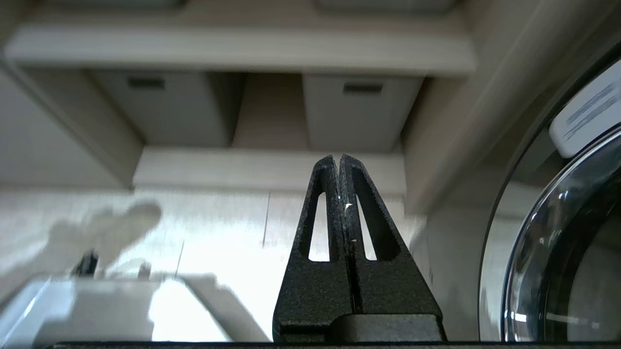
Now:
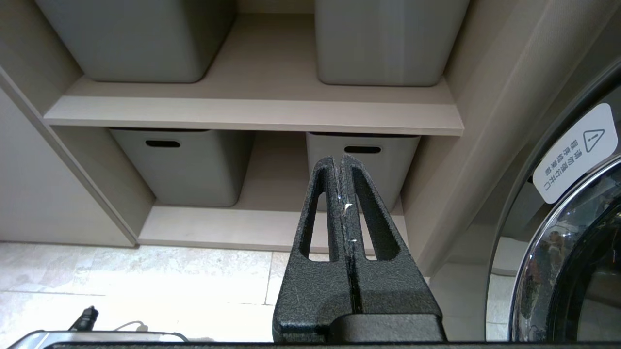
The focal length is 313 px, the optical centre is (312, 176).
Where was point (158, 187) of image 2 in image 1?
[147, 129]
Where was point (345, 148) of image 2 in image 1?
[344, 88]
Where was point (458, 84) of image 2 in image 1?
[474, 13]
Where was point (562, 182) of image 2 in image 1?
[585, 134]
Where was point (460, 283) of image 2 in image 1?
[456, 228]
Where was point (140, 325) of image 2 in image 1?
[144, 262]
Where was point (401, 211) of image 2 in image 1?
[401, 152]
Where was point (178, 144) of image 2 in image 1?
[164, 84]
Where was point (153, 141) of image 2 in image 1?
[135, 79]
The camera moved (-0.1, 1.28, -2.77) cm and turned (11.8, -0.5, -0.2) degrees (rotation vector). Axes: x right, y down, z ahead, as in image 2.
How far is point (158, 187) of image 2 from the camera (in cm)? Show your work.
Same point in image 1: (147, 129)
Lens distortion: small
Corrected for the turn = (147, 129) rotated by (-11.8, 0.5, 0.2) degrees = (152, 193)
Disparity in x = 152 - 158 = -6 px, too small to triangulate
Depth by eye ≈ 83.6 cm
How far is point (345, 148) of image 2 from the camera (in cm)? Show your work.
Same point in image 1: (344, 88)
Lens distortion: small
Corrected for the turn = (344, 88) rotated by (-11.8, 0.5, 0.2) degrees = (346, 155)
Disparity in y = 155 - 148 = 7 px, too small to triangulate
Depth by eye ≈ 67.7 cm
